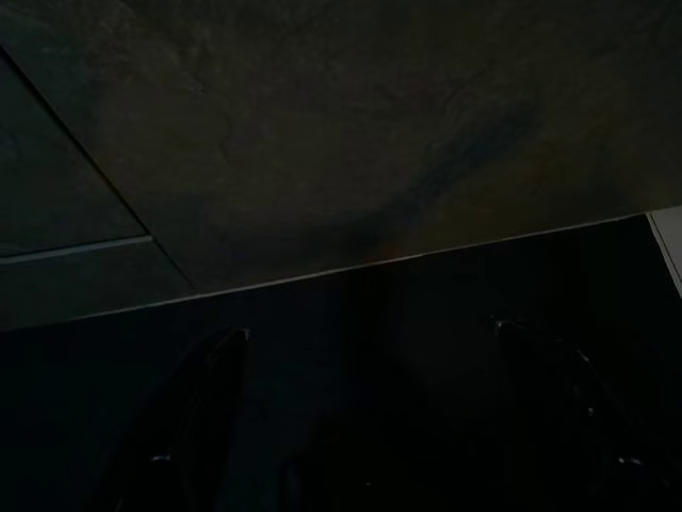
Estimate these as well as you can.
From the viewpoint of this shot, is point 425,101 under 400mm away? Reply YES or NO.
YES
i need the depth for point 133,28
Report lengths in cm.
18.4cm
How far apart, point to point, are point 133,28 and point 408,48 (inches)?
5.3in
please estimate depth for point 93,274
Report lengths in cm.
45.8cm
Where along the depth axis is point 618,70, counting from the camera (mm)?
291mm
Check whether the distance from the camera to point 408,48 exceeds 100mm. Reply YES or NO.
YES
